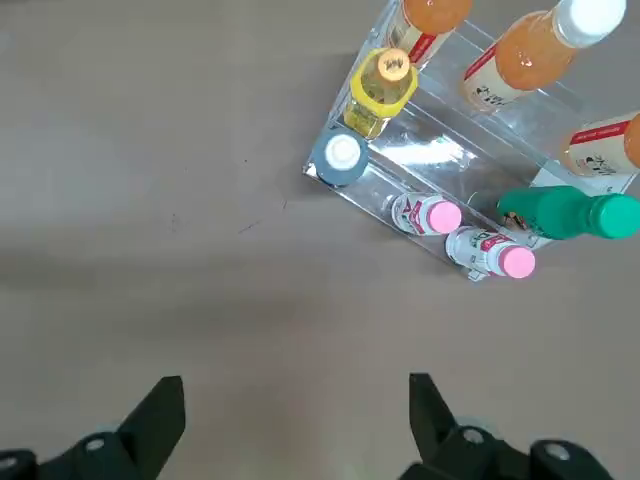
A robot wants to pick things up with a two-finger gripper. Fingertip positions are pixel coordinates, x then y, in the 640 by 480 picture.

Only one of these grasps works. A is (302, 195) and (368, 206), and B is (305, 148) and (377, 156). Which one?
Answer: B

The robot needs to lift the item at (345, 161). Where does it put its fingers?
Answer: [[308, 152], [374, 160]]

